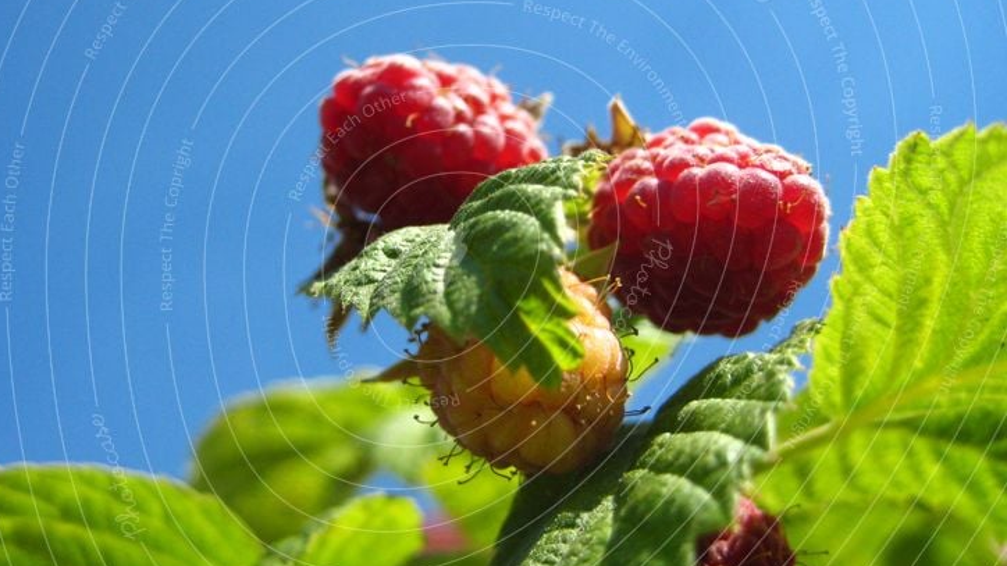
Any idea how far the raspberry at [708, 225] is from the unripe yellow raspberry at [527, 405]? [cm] 2.5
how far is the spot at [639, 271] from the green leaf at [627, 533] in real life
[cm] 2.9
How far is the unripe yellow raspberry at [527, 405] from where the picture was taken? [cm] 15.4
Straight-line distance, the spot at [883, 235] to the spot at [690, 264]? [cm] 1.7
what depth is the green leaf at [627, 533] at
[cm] 14.7
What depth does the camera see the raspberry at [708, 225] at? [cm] 16.6
